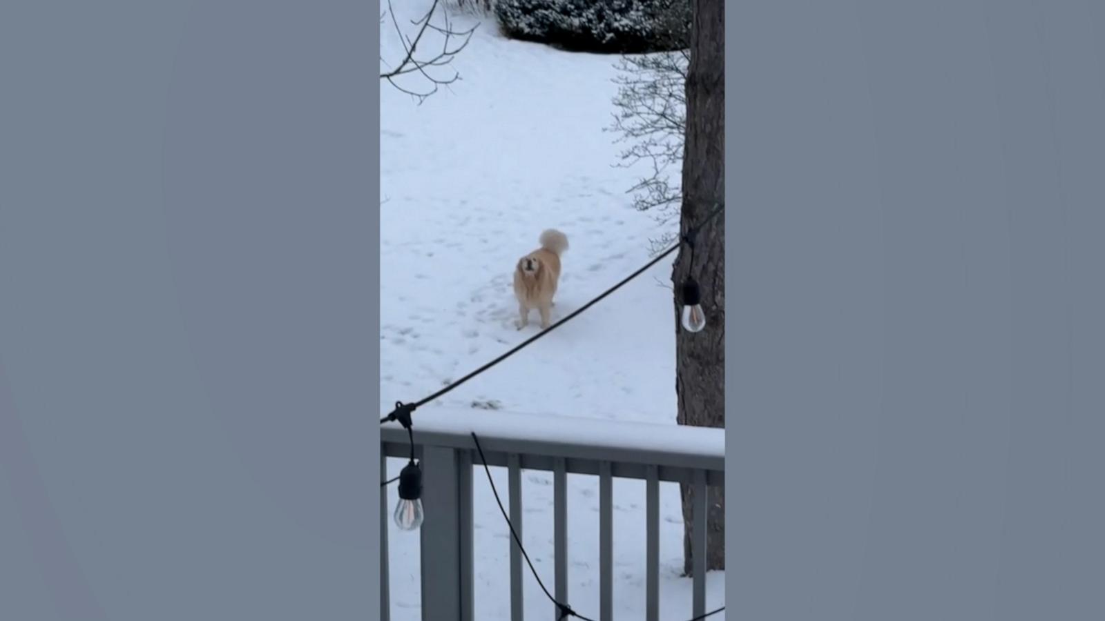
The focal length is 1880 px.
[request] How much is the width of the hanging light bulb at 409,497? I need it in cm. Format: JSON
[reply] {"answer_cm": 4}
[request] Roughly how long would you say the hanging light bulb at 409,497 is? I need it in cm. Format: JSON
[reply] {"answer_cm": 14}
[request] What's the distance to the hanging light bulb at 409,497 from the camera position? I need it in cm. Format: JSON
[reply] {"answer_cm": 370}
